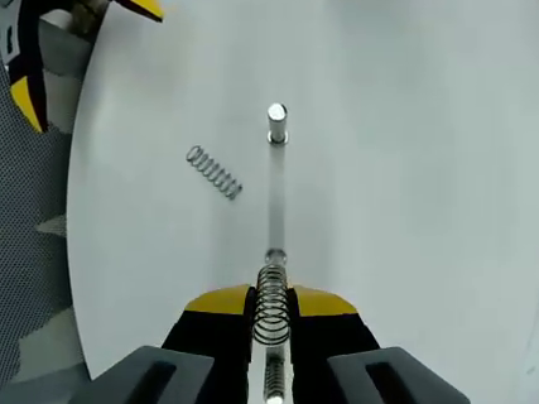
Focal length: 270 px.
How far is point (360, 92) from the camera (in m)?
0.225
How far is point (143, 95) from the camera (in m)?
0.235
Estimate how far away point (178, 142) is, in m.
0.225
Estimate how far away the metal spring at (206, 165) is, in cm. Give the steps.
Actual size ≈ 5.6 cm
Endpoints: (190, 150), (238, 194)
Size in pixels = √((238 − 190)² + (194 − 150)²) = 65 px
Depth = focal length × actual size ÷ size in pixels = 270 × 5.6 ÷ 65 = 23.3 cm
